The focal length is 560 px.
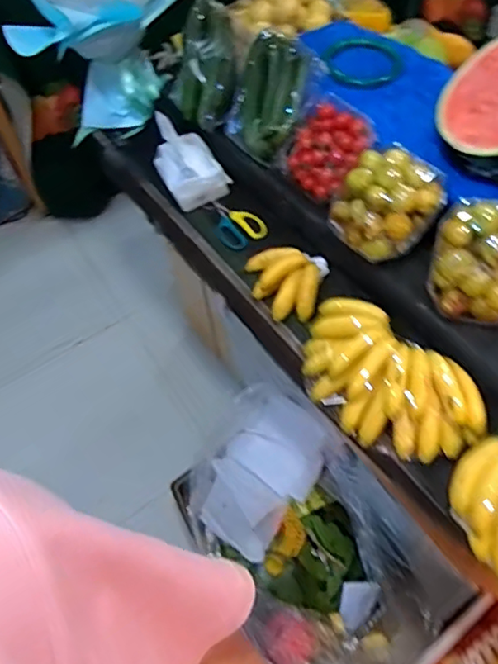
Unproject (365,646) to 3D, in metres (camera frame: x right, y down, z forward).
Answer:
(0.233, 0.614, 1.205)

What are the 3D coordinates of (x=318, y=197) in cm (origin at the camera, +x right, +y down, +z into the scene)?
(11.5, -22.3, 90.1)

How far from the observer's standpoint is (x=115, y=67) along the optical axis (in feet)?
3.737

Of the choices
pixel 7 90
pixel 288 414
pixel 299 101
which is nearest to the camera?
pixel 299 101

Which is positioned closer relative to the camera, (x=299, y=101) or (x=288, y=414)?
(x=299, y=101)

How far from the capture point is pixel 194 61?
103.4 cm

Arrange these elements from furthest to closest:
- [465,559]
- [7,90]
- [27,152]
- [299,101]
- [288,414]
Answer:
[27,152], [7,90], [288,414], [299,101], [465,559]

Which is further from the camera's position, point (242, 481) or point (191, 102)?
point (242, 481)

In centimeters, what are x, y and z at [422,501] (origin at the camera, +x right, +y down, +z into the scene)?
(21.2, 20.2, 71.5)

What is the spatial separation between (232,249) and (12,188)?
1723 millimetres

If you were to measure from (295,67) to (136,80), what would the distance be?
41.1 cm

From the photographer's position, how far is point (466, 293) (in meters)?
0.727

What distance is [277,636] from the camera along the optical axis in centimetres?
119.5

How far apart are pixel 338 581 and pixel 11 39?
124.2 cm

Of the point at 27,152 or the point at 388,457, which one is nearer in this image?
the point at 388,457

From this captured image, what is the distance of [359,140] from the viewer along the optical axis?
33.19 inches

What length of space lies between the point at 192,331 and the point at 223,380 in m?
0.193

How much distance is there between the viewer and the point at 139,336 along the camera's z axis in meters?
2.087

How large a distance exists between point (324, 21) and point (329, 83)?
0.272 m

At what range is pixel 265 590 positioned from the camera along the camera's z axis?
1.247 metres

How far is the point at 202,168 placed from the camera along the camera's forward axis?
1.018 m

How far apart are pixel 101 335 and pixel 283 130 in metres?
1.405

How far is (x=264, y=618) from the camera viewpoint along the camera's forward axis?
1.214 metres
